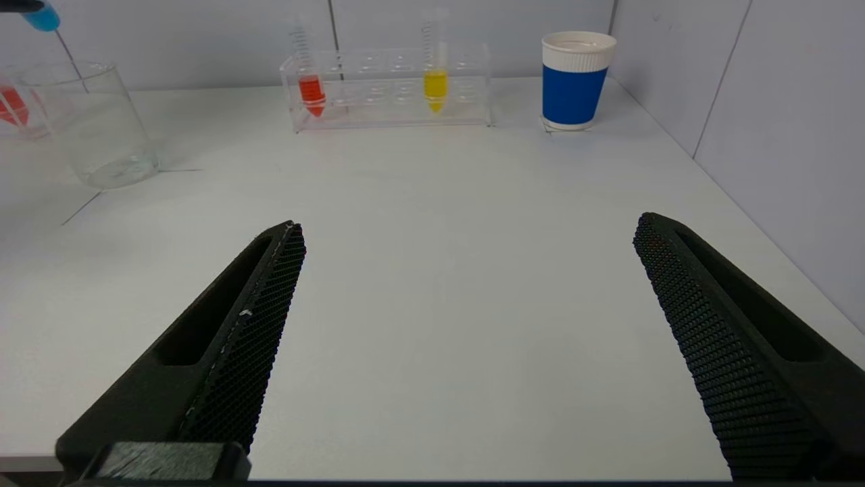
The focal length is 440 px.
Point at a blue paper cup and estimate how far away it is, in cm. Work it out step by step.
Position in the image: (578, 51)
Endpoints: (579, 31), (579, 129)
Size in pixels = 129 − 31 = 98 px
Physical size ≈ 10.7 cm
Depth = focal length × physical size / size in pixels = 440 × 10.7 / 98 = 48.0 cm
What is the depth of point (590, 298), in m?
0.29
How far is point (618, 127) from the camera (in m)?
0.51
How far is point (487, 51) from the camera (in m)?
0.63
